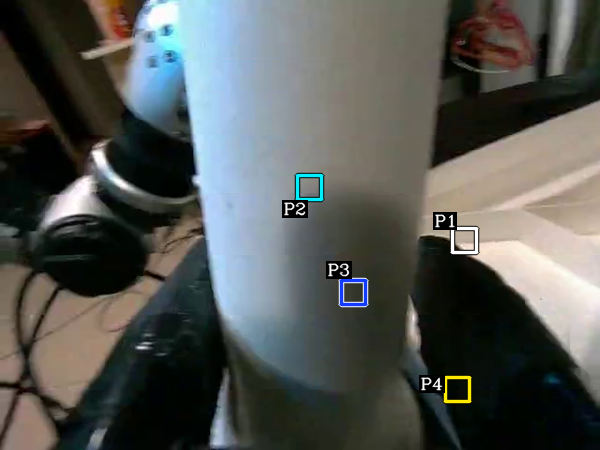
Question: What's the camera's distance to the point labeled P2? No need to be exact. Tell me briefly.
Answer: It's about 6 centimeters away.

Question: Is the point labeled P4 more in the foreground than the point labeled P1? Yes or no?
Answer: yes

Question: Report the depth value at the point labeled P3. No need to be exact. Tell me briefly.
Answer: About 7 centimeters from the camera.

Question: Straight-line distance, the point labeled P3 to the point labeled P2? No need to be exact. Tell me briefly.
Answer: It comes to 2 centimeters.

